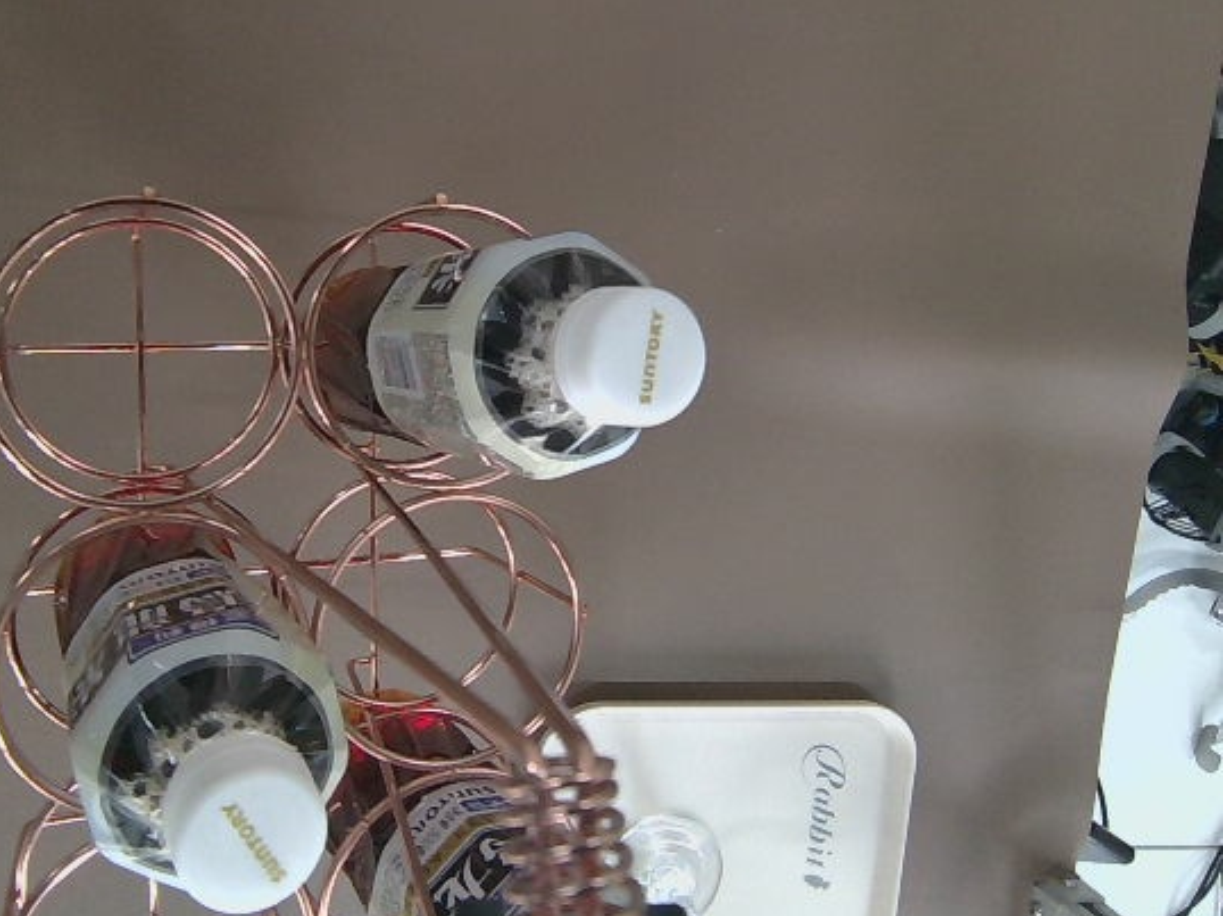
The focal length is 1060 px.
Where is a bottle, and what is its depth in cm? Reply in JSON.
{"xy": [533, 355], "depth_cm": 24.6}
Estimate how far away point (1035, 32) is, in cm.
56.1
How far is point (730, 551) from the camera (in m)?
0.567
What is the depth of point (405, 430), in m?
0.319
